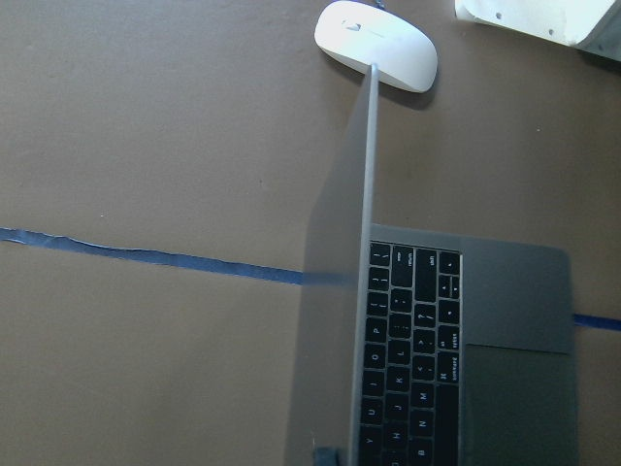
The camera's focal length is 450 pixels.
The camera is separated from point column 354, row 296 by 184mm.
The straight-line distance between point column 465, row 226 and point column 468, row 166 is 56mm.
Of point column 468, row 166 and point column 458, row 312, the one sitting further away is point column 468, row 166.
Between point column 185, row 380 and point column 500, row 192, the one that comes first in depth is point column 185, row 380.
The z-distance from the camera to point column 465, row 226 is 382mm.
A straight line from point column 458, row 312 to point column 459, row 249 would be 51mm long.
